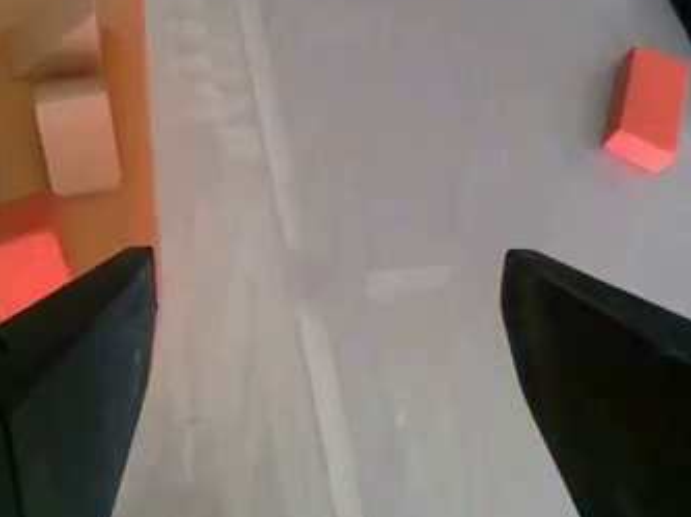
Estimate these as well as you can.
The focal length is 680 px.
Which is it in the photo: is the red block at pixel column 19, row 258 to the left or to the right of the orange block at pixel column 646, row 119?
left
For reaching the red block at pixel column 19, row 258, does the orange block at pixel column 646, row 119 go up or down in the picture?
down
